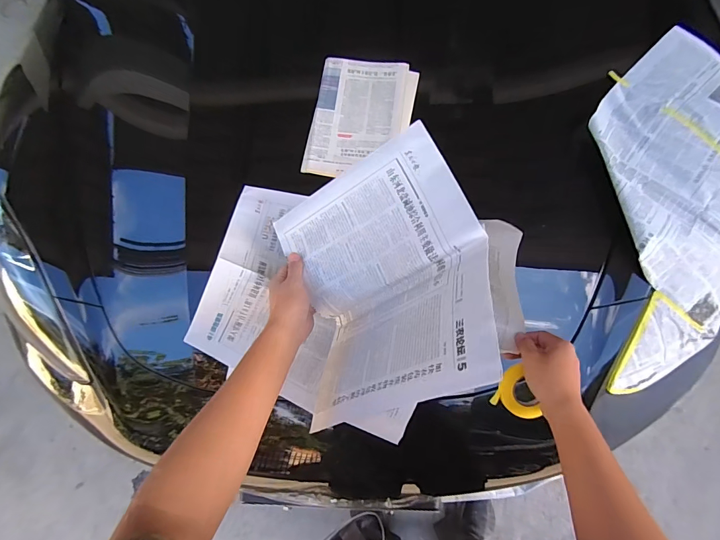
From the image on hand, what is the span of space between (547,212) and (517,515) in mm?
992

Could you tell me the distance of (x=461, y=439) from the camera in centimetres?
96.0

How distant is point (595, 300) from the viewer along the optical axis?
716 mm

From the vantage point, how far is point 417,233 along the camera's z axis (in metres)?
0.500

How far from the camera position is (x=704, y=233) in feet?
2.269

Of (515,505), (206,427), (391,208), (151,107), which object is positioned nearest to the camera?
(206,427)

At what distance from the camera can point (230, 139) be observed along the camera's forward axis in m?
2.375

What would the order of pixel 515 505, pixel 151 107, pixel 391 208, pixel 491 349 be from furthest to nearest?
1. pixel 515 505
2. pixel 151 107
3. pixel 391 208
4. pixel 491 349

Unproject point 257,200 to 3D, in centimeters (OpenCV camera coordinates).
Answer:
(-18.6, -12.7, 68.5)

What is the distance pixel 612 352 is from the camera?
28.50 inches

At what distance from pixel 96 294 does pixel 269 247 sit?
17.83 inches

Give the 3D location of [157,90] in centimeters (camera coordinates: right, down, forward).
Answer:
(-40.1, -35.5, 74.7)

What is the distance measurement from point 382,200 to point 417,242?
8.6 centimetres

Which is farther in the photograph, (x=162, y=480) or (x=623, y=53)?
(x=623, y=53)

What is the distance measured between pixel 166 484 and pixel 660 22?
3.859 feet

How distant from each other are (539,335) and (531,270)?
272mm

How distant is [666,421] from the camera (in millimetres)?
1244

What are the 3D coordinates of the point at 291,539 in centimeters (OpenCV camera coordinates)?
(-21.9, 86.3, 120.7)

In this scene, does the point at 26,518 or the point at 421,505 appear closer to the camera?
the point at 421,505

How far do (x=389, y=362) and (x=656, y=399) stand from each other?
0.672 metres

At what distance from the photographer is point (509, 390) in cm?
50.9

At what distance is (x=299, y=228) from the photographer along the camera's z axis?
584 millimetres

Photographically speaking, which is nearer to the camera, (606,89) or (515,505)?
(606,89)
